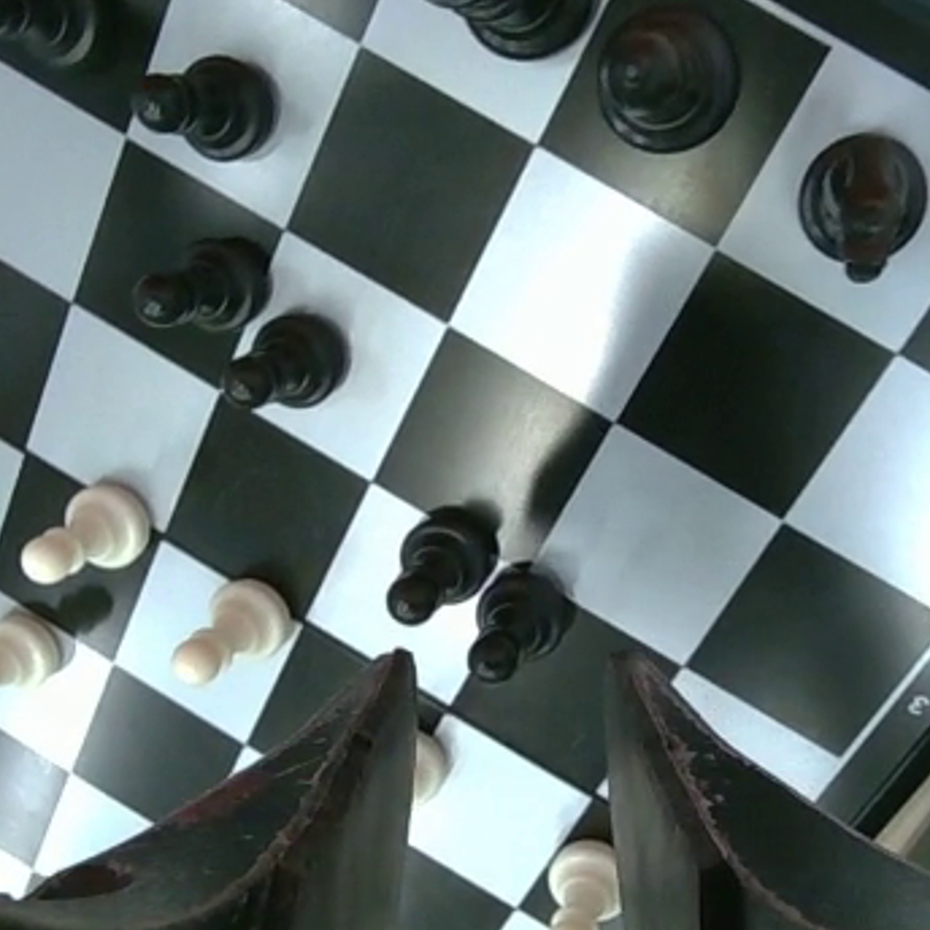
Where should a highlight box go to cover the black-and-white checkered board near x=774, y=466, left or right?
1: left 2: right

2

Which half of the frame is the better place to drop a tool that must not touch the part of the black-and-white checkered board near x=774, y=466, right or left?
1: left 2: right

1

